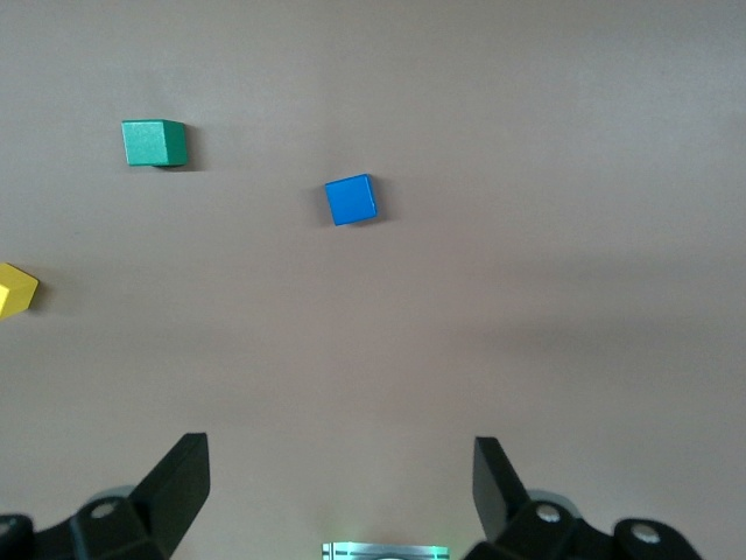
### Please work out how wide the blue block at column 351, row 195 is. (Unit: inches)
2.0 inches

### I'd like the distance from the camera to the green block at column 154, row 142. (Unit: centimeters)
50.2 centimeters

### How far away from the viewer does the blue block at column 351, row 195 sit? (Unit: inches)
20.1 inches

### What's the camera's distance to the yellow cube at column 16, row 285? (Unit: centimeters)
57.2 centimeters

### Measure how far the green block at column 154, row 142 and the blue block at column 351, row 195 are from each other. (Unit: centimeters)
22.8 centimeters

